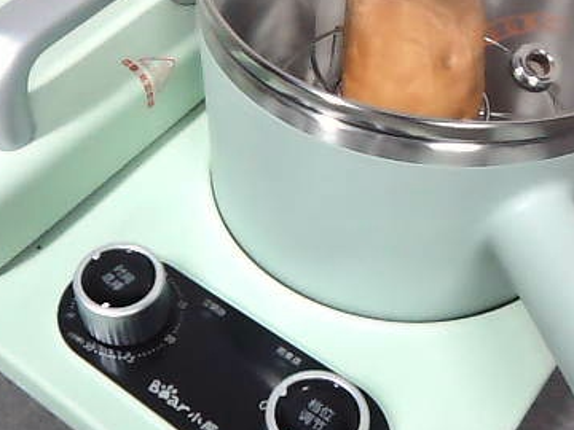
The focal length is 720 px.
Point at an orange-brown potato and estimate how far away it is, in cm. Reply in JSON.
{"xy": [416, 11], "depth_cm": 23.6}
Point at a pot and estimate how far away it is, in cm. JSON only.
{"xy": [385, 214], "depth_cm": 22.0}
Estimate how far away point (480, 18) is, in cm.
24.2
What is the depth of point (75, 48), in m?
0.288
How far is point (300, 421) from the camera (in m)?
0.224
